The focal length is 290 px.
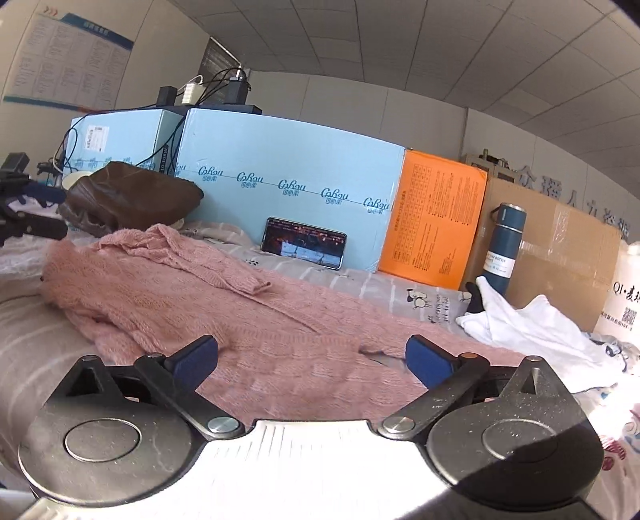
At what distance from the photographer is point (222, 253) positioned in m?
0.386

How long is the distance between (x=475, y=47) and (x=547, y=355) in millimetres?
2998

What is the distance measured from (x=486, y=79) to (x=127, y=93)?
3.734 meters

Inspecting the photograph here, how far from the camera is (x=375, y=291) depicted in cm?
44.1

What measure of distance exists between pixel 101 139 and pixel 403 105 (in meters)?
4.076

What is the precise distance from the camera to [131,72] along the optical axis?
1.977 metres

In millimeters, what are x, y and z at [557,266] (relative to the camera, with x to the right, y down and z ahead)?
(568, -1, 510)

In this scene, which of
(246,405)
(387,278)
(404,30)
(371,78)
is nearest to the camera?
(246,405)

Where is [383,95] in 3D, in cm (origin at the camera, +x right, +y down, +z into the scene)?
(106.0, -245.2, 369.3)

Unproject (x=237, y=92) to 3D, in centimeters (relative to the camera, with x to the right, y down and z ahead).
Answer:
(-16.8, -40.5, 59.7)

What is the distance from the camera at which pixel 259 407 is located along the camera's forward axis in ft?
0.552

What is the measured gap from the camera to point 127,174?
0.510 metres

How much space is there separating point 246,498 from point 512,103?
420.8 centimetres

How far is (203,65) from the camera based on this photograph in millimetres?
2929

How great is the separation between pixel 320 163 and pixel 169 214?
30.3 cm

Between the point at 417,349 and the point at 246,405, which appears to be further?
the point at 246,405

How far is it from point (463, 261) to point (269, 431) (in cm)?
65.1

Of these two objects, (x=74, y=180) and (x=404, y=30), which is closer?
(x=74, y=180)

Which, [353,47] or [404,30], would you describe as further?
[353,47]

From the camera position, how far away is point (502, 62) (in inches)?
76.62

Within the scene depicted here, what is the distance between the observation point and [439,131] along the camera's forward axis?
3.619 m

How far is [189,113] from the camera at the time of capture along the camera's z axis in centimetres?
54.5

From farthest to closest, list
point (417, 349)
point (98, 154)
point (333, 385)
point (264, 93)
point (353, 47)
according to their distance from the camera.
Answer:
point (264, 93) → point (353, 47) → point (98, 154) → point (333, 385) → point (417, 349)
